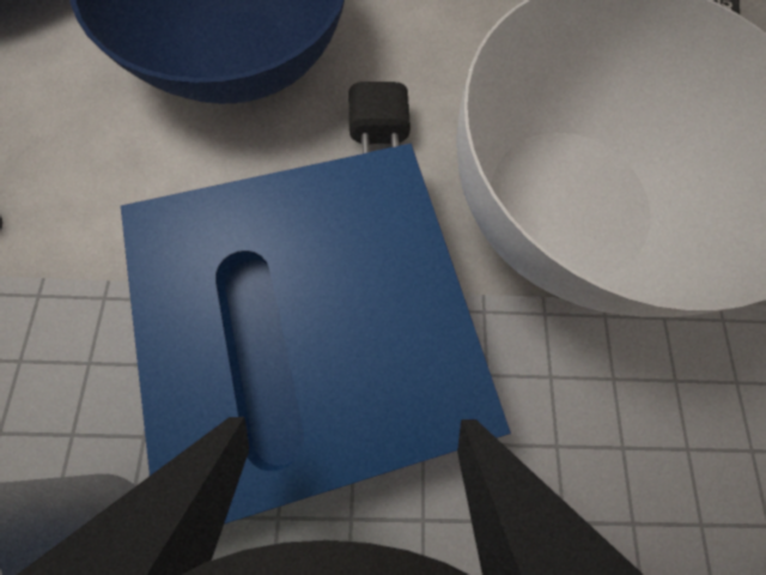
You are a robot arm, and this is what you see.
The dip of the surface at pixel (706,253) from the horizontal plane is 59°.
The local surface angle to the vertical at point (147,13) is 45°.
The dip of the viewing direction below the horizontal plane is 74°.
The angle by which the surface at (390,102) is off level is 0°.
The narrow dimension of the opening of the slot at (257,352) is 2.8 centimetres.
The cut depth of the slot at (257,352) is 1.5 centimetres.
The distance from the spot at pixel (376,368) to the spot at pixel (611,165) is 20.5 centimetres.
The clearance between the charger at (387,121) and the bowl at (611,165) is 4.2 centimetres.
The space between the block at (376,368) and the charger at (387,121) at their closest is 0.5 centimetres.
